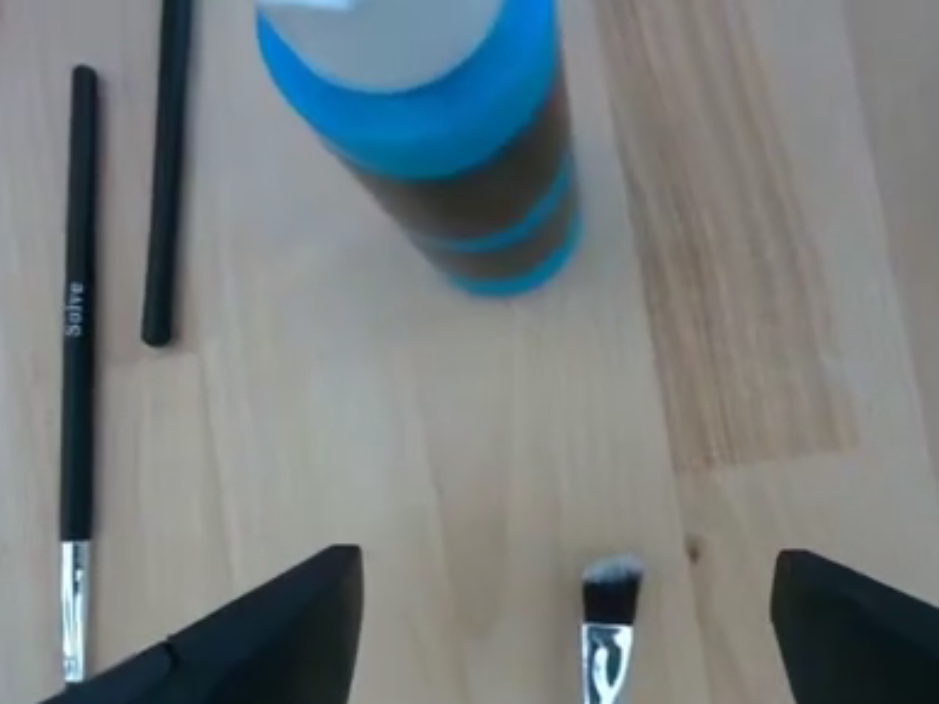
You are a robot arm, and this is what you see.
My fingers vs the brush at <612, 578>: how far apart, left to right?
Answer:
0.5 in right.
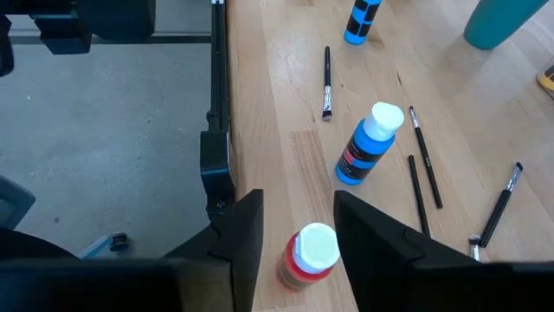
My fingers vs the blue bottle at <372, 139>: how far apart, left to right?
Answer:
2.8 in right.
